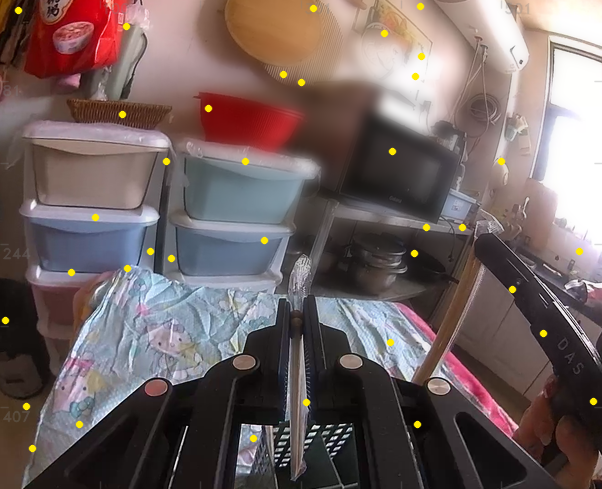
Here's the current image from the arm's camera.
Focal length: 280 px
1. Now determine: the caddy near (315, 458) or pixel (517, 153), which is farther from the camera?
pixel (517, 153)
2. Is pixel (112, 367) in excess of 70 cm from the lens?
no
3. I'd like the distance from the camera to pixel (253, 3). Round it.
approx. 66 cm
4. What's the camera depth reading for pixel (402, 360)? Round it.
approx. 53 cm
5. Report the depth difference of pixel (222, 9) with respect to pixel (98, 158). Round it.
approx. 22 cm
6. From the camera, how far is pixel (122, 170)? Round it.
approx. 48 cm
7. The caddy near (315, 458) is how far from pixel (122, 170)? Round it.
approx. 58 cm
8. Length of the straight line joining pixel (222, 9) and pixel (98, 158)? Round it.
approx. 64 cm
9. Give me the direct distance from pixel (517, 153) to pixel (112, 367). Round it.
approx. 242 cm
